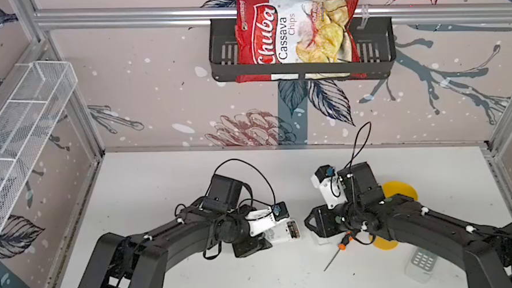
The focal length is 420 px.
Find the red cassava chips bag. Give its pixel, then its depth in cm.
(277, 37), 88.8 cm
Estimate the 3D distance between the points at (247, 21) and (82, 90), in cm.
52.7
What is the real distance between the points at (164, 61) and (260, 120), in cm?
31.1
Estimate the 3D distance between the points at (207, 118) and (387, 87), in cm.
51.2
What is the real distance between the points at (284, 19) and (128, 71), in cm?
45.4
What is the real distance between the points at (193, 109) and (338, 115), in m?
0.419
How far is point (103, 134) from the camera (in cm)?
124.2
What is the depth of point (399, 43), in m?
1.040
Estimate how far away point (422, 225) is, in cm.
64.5
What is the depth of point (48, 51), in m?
0.989
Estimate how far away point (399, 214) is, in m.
0.688
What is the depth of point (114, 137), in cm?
125.1
